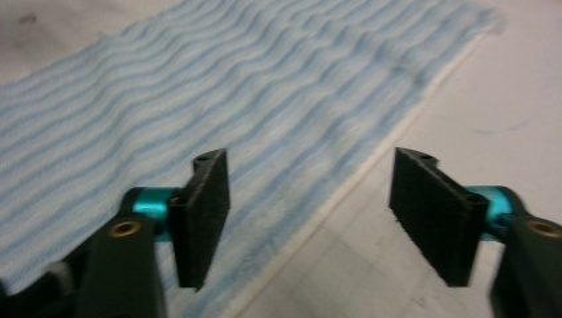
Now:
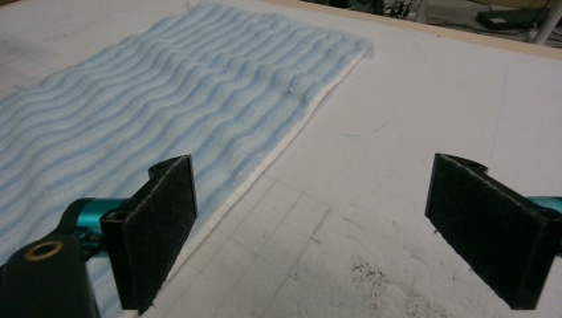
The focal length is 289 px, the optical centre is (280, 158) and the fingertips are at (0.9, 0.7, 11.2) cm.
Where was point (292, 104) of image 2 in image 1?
[404, 84]
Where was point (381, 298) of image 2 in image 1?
out of view
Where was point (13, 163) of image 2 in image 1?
[101, 118]
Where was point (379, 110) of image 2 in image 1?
[517, 103]
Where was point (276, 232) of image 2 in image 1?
[394, 240]
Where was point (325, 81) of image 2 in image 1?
[444, 59]
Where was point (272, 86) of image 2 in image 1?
[379, 59]
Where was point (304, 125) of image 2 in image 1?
[421, 111]
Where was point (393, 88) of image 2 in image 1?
[533, 76]
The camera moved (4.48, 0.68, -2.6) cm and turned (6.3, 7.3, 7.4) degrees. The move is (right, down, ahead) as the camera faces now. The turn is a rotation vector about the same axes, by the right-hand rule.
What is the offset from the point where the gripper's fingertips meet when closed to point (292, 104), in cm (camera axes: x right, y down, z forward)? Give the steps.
Match in image 1: (404, 84)
Lens distortion: small
Without the rotation = (404, 84) rotated by (-6.3, -7.3, -7.4) degrees = (352, 107)
Shift in x = 352 - 292 = 60 px
Pixels from centre = 352 - 280 = 72 px
Depth = (focal length * move right - pixels from centre * move ahead) / shift = (289 * 4.48 - 72 * (-2.6)) / 60 = (1294.72 - (-187.2)) / 60 = 1481.92 / 60 = 24.7 cm
Right of the camera = (x - centre x) * depth / focal length = (292 - 280) * 24.7 / 289 = 1.0 cm
Down from the camera = (y - centre y) * depth / focal length = (104 - 158) * 24.7 / 289 = -4.6 cm
Offset = (right, down, depth) - fingertips = (1.0, -4.6, 24.7) - (0.9, 0.7, 11.2) = (0.1, -5.3, 13.5) cm
If I closed now, would that point be between the fingertips? no
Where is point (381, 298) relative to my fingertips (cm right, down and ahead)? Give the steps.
Match in image 1: out of view, so can't triangulate
Estimated depth: about 13.6 cm
Right of the camera = (x - centre x) * depth / focal length = (381 - 280) * 13.6 / 289 = 4.8 cm
Down from the camera = (y - centre y) * depth / focal length = (298 - 158) * 13.6 / 289 = 6.6 cm
Offset = (right, down, depth) - fingertips = (4.8, 6.6, 13.6) - (0.9, 0.7, 11.2) = (3.9, 5.9, 2.4) cm
If I closed now, would that point be between the fingertips? no
